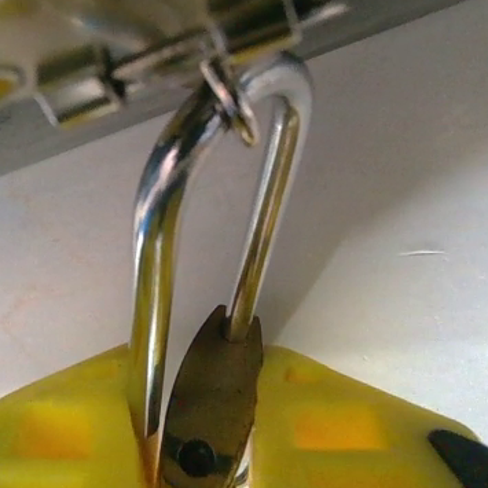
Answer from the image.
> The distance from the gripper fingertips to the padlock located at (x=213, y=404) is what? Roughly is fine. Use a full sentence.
The straight-line distance between the gripper tips and the padlock located at (x=213, y=404) is 0.01 meters.
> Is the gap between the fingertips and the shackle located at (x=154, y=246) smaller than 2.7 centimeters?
nope
